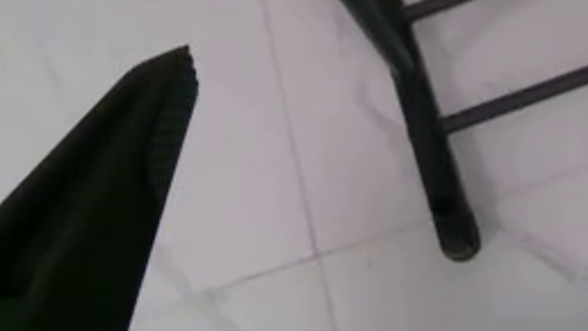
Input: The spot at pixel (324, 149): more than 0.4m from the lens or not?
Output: yep
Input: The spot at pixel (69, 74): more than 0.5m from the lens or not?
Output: yep
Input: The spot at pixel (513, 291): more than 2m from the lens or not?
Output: nope
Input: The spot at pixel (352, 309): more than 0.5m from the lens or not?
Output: yep
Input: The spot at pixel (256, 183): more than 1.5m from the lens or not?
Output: nope
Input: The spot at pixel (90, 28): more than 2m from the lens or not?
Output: nope
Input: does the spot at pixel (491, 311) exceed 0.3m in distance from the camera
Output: yep
